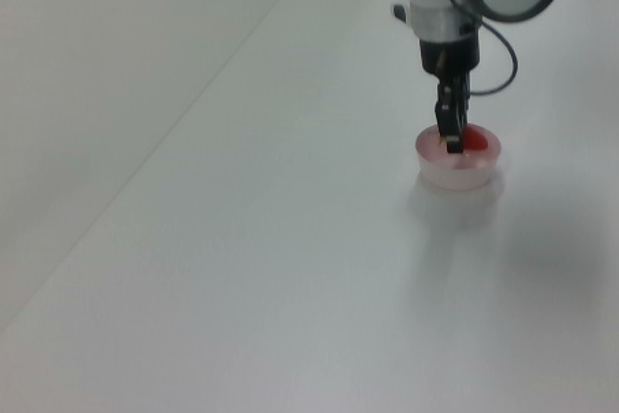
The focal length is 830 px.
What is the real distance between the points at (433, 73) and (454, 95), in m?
0.039
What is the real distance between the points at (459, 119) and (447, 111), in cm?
5.2
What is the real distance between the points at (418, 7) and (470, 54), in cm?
9.3
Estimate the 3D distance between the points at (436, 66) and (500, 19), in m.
0.152
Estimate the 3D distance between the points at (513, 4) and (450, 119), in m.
0.215
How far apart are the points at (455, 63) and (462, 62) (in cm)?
0.9
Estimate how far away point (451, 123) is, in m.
1.076
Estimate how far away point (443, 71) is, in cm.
106.2
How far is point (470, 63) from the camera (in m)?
1.058
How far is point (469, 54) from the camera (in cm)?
105.1
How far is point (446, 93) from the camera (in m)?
1.076
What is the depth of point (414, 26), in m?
1.054
